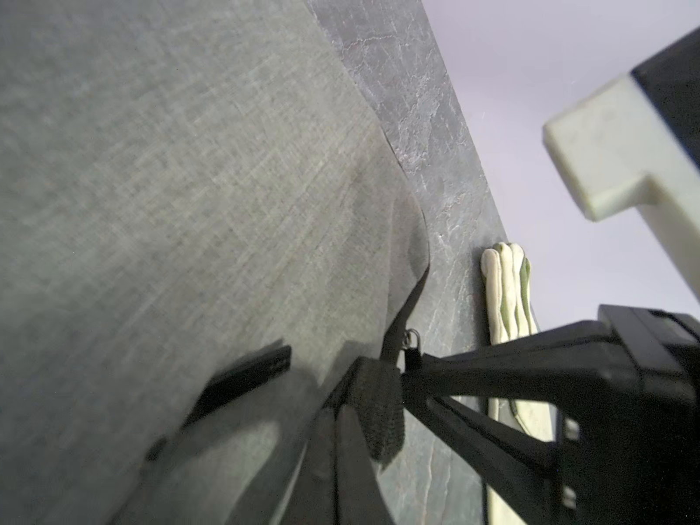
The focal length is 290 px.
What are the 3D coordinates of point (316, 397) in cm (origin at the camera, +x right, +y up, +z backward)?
(-1.3, -4.6, -10.9)

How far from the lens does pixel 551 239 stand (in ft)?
1.24

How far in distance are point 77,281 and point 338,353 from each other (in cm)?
8.5

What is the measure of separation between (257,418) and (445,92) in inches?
12.32

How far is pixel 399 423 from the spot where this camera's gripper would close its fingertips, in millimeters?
29

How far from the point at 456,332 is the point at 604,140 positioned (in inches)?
6.73

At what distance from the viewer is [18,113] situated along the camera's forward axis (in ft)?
0.18

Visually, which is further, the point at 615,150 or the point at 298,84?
the point at 298,84

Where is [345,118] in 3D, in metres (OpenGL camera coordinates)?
(-0.003, 0.065, -0.142)

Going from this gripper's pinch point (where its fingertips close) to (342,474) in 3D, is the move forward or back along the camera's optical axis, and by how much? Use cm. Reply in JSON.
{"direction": "back", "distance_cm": 2.8}

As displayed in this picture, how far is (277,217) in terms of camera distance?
0.325 ft

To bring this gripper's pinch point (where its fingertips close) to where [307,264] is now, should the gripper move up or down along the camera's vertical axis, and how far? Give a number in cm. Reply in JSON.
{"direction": "up", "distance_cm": 4.9}

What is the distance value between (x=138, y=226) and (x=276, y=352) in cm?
5.4

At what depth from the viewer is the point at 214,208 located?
83mm

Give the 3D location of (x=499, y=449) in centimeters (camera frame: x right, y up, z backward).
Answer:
(5.5, -6.6, -11.6)

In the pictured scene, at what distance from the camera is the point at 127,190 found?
0.223 ft

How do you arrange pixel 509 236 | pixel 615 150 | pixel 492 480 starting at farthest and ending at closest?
1. pixel 509 236
2. pixel 492 480
3. pixel 615 150

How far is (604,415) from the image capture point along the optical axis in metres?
0.09

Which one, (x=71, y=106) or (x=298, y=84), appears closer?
(x=71, y=106)

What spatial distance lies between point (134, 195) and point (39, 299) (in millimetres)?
29

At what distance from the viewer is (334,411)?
3.99 inches

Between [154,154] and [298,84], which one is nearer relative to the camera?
[154,154]

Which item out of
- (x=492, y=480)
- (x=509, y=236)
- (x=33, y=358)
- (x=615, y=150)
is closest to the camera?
(x=33, y=358)

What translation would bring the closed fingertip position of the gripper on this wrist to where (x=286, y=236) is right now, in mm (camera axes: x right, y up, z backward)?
(-14, 58, -6)

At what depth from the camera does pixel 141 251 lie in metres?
0.07

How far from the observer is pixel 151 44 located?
7.4 cm
